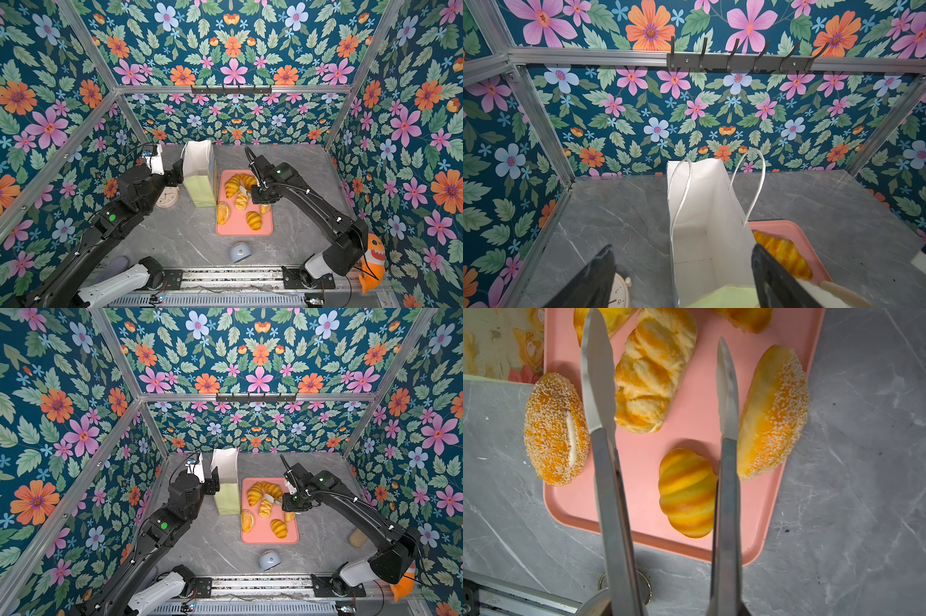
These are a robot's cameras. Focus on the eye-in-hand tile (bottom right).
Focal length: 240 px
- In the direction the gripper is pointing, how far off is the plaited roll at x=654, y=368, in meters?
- 0.169 m.
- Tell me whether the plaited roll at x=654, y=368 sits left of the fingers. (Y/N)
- Y.
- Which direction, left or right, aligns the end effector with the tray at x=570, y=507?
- Left.
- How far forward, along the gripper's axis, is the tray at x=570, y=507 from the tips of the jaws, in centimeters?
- 19.9 cm.
